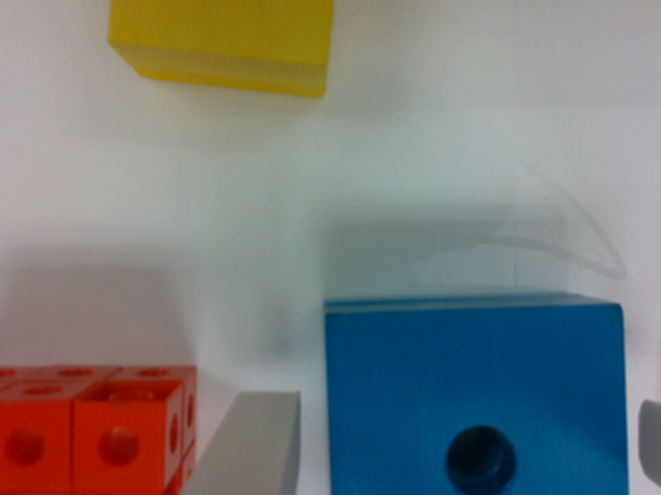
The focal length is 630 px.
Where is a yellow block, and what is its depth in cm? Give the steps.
Position in the image: (263, 46)
Endpoints: (116, 48), (329, 48)
Apparent size = 329 - 116 = 213 px
Physical size: about 4.6 cm
Depth = focal length * physical size / apparent size = 630 * 4.6 / 213 = 13.6 cm
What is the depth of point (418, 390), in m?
0.137
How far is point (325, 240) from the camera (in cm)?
16.6
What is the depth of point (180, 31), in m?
0.137
